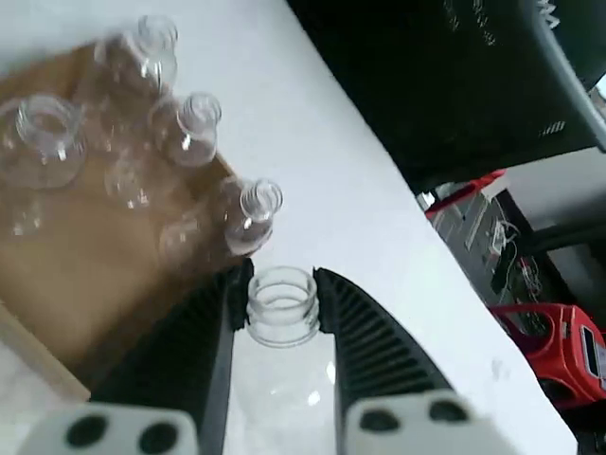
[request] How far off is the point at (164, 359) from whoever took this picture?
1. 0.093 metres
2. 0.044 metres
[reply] 1.
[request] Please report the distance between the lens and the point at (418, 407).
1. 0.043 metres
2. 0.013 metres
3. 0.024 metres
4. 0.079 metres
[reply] 4.
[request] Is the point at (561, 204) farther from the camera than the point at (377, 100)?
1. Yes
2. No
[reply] 1.
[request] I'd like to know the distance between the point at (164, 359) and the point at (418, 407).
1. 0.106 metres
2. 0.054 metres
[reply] 2.
